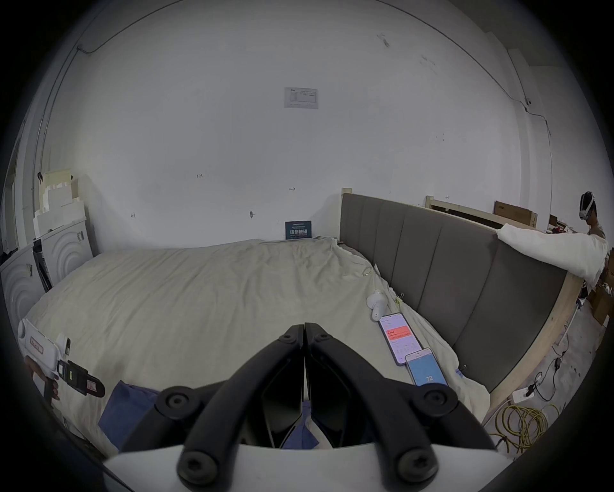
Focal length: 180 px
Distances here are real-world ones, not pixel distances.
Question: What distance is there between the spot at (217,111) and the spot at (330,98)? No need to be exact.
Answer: about 751 millimeters

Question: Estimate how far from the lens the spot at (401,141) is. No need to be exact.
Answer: about 1122 millimeters

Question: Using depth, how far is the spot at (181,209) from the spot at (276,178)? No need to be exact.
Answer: about 680 millimeters

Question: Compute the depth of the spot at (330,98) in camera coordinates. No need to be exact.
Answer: about 954 millimeters

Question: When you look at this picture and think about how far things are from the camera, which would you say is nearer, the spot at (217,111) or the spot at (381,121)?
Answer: the spot at (217,111)

